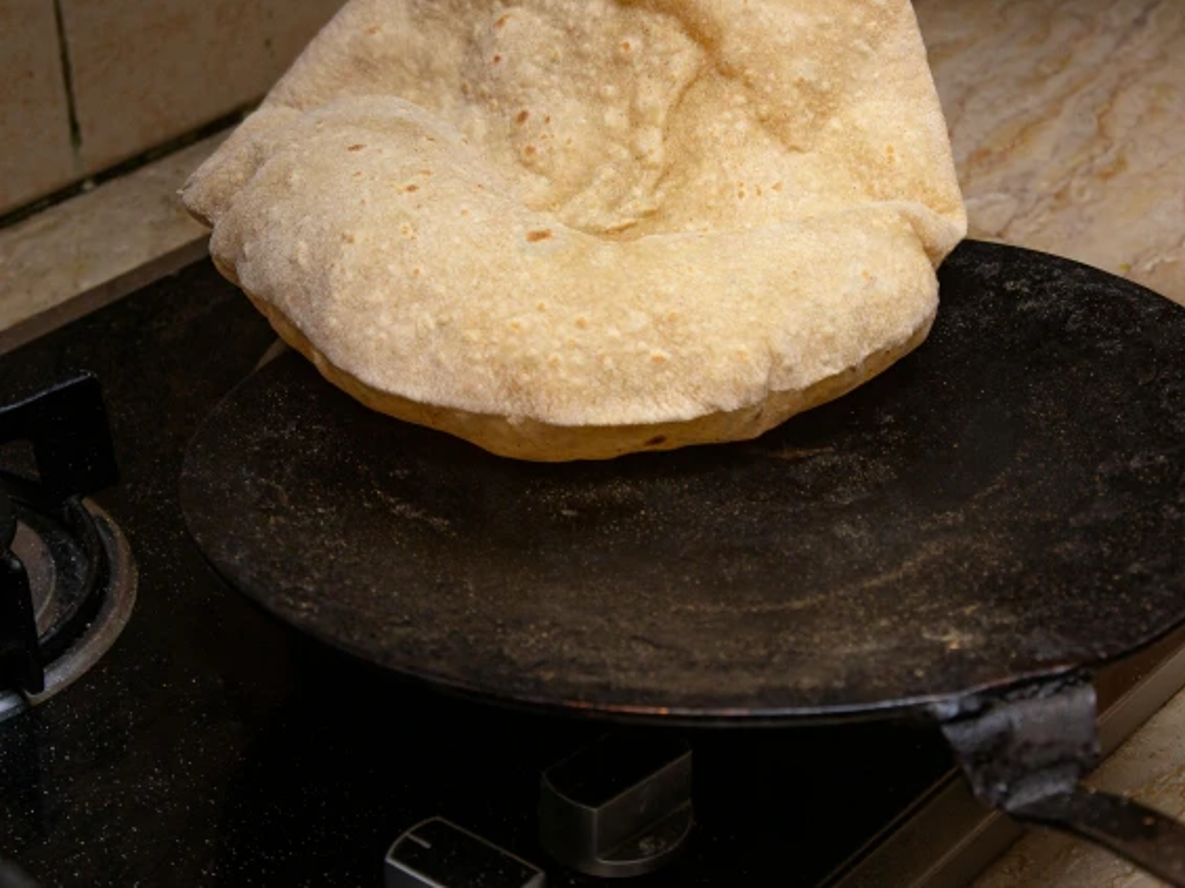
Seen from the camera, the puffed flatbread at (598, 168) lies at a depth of 697 mm.
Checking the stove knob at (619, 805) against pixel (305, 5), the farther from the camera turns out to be pixel (305, 5).
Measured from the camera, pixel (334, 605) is 602 mm away.
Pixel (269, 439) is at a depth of 654 mm.
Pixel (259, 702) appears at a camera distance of 667 mm.
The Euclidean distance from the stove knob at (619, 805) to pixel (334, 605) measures 75 mm.
